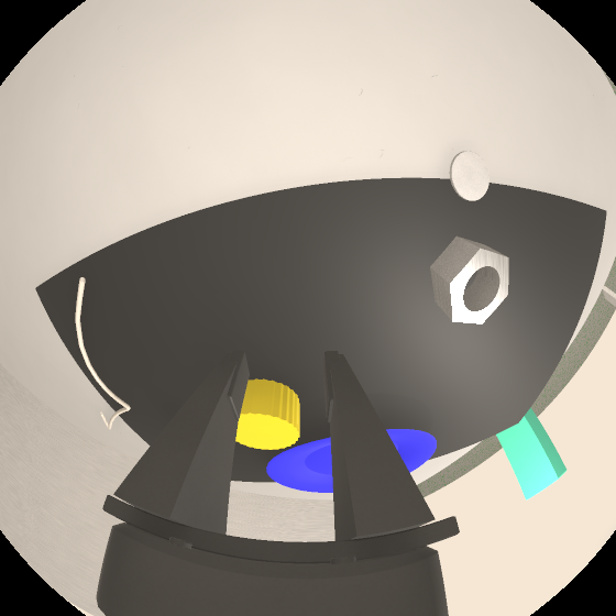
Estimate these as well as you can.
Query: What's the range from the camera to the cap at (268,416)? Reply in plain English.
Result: It's roughly 0.123 m from the lens.
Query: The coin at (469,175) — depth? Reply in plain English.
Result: That's 0.082 m.
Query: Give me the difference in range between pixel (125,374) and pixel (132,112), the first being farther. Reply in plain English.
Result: Around 0.084 m, I think.
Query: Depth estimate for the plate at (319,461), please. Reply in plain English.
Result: Depth: 0.207 m.
